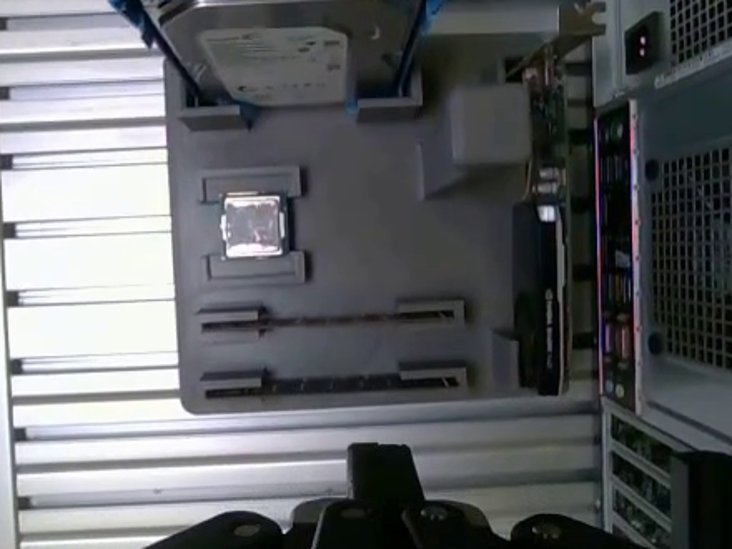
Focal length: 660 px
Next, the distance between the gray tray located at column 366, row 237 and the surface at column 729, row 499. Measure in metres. 0.209 metres
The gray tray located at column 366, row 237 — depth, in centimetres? 37.1 centimetres
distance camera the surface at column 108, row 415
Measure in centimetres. 37.3 centimetres
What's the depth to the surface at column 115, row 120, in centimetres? 36.8 centimetres
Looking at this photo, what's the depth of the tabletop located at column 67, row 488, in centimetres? 37.3 centimetres
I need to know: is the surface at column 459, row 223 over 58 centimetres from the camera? no
